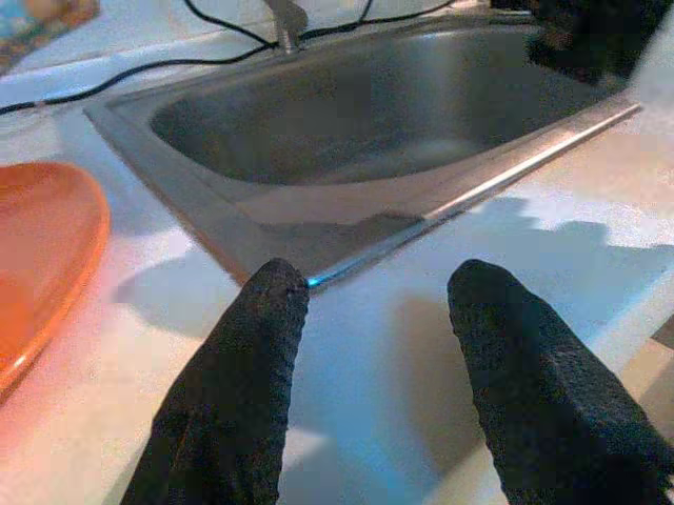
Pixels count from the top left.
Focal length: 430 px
Input: What distance separates the point at (22,377) from the point at (197,441)?
[A] 10.6cm
[B] 16.3cm
Output: A
Input: Looking at this photo, what's the depth of the point at (22,377)?
[A] 27.4cm
[B] 13.0cm
Output: B
Input: Find the depth of the point at (7,433).
[A] 17.7cm
[B] 7.3cm
[C] 11.4cm
[D] 27.4cm
Output: C
Input: Say whether the point at (382,259) sits closer to the lens than the point at (184,104) does.
[A] Yes
[B] No
Output: A
Input: For the point at (33,200) and the point at (197,441), which is farther from the camera?
[A] the point at (197,441)
[B] the point at (33,200)
Output: B
Input: how about the point at (100,221), is it farther than 8.7cm from the camera
[A] Yes
[B] No
Output: A
